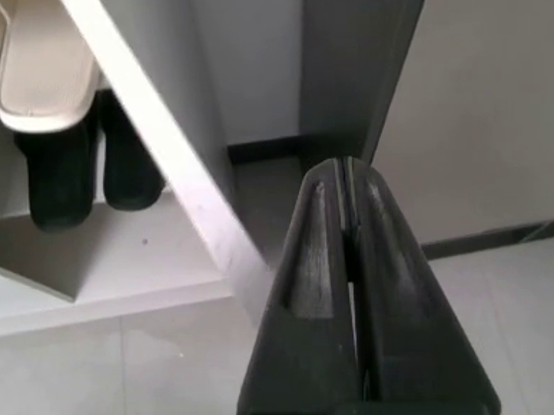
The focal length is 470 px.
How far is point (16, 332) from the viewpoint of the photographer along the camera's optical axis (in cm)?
96.6

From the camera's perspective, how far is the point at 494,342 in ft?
3.166

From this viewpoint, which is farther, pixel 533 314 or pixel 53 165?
pixel 533 314

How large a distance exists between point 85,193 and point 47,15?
280 millimetres

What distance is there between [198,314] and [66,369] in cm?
27.0

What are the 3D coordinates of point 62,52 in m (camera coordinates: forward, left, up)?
(0.405, 0.181, 0.132)

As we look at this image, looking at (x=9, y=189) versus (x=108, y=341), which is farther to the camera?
(x=108, y=341)

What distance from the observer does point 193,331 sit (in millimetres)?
948

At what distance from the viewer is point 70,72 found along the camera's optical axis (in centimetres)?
40.1

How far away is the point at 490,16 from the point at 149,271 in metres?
0.707

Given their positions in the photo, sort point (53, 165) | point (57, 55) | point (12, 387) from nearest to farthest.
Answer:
point (57, 55) < point (53, 165) < point (12, 387)

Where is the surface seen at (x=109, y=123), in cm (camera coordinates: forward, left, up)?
(65.4, 22.8, 11.5)

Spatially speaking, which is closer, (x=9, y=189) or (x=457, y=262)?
(x=9, y=189)

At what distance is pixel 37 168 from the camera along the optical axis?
64.5cm

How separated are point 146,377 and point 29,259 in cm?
30.9

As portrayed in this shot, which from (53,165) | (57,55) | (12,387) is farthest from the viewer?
(12,387)

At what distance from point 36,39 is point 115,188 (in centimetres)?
25.7

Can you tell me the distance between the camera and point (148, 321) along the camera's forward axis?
0.944 m

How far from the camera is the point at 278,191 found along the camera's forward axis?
1.051 metres

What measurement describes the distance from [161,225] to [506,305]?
2.427ft

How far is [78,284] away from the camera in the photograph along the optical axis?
2.763 ft

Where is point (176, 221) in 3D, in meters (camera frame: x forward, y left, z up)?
(0.869, 0.182, -0.024)

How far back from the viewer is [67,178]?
640mm
